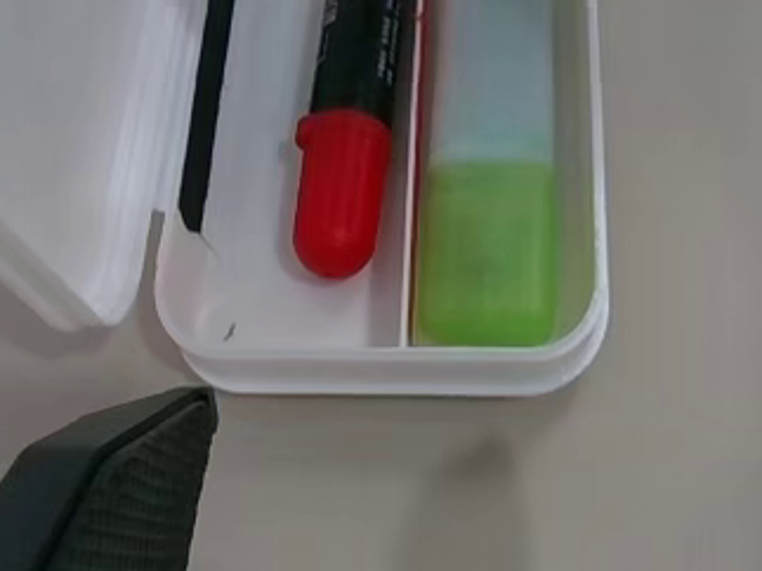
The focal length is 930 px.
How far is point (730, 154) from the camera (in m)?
0.200
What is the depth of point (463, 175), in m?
0.183
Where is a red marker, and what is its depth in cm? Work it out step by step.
Pixel: (355, 27)
Endpoints: (321, 34), (410, 49)
Size in the image = √((410 - 321)² + (49 - 34)²) = 90 px
Physical size ≈ 2.0 cm
Depth = focal length · physical size / size in the image = 930 · 2.0 / 90 = 20.7 cm
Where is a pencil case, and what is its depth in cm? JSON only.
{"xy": [399, 359], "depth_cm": 17.0}
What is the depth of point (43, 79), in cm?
14.3
